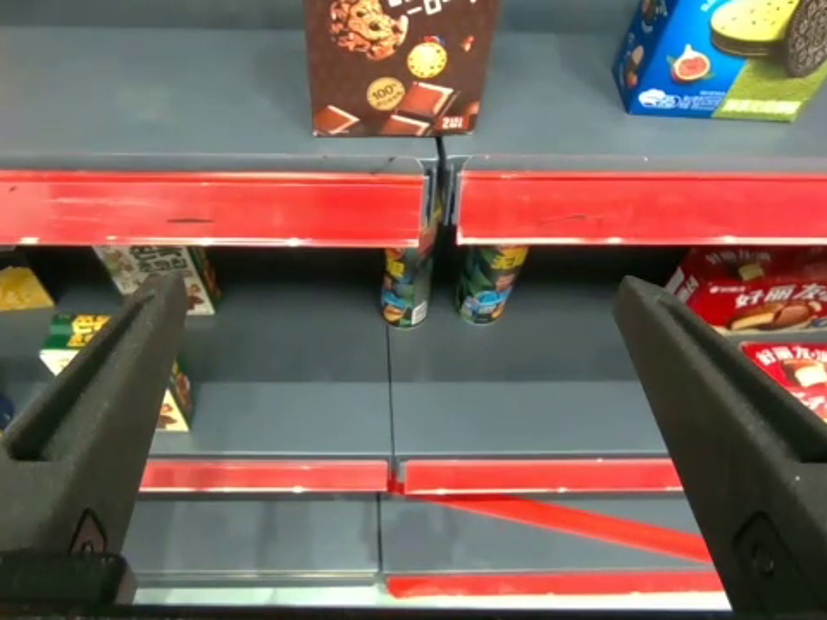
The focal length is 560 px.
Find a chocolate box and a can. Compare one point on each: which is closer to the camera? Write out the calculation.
Chocolate box: at (395, 50), depth: about 27.8 cm
Can: at (491, 266), depth: about 62.0 cm
Depths: 27.8 < 62.0
Answer: chocolate box
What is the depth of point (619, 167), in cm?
29.9
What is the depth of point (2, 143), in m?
0.305
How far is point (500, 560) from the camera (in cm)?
87.4
